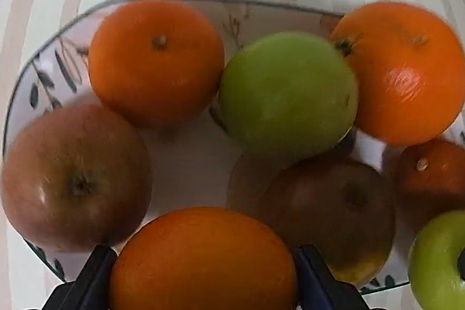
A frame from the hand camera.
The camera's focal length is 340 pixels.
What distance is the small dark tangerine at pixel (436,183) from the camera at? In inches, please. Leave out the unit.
5.6
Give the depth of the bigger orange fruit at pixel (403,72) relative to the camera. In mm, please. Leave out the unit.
126
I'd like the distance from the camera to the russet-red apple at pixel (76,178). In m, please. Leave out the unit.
0.107
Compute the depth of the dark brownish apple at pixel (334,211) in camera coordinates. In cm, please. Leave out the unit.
12.6
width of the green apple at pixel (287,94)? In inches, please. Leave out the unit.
2.3
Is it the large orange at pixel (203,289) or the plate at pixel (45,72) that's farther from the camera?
plate
